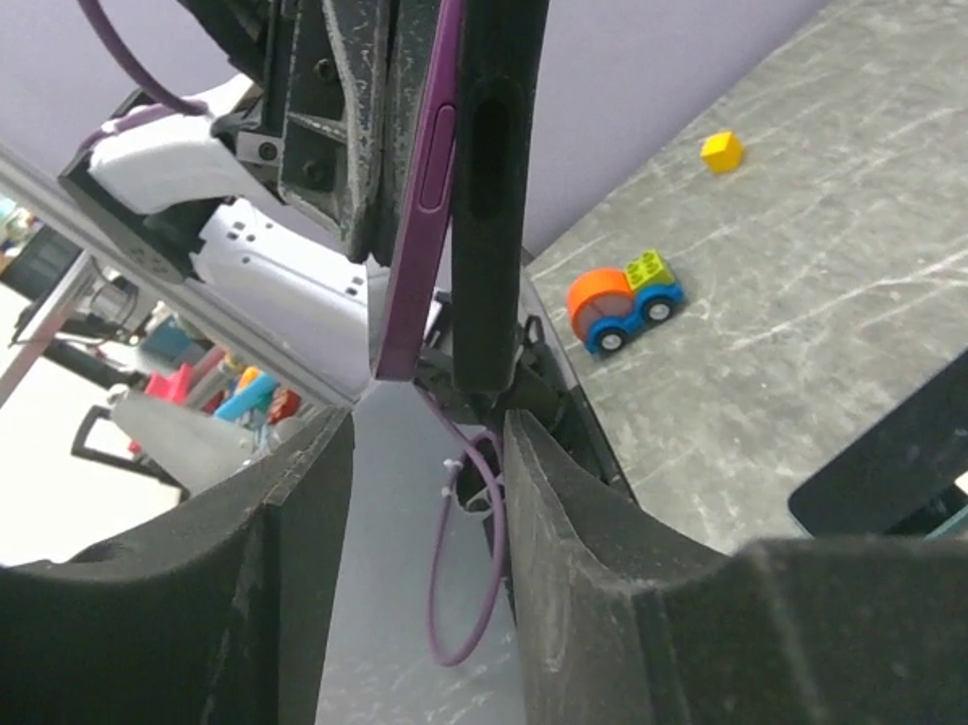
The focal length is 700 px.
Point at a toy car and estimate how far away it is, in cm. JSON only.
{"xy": [628, 300], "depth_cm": 59.0}
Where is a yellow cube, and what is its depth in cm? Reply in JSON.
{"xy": [724, 149], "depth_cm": 63.8}
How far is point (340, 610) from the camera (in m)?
0.666
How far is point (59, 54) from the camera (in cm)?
67.1
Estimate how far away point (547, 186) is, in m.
0.810
